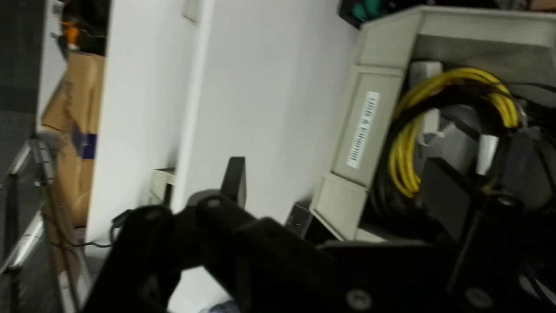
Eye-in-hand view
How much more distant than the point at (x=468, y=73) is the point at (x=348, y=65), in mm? 68 mm.
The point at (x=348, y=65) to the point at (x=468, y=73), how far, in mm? 112 mm.
